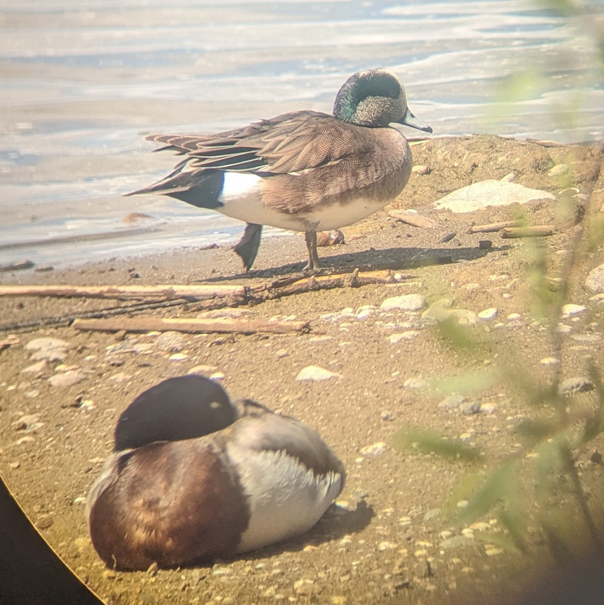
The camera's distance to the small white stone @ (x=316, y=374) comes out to 1.47 m.
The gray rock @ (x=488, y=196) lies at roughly 1.53 m from the camera.
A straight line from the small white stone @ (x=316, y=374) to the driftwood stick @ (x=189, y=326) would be 0.18 m long.
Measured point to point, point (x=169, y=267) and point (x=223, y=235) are 0.09 m apart.
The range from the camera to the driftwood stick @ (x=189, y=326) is 1.50 m.
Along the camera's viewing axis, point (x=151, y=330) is 1.50 m out.
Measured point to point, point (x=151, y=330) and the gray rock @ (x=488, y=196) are 0.49 m apart.
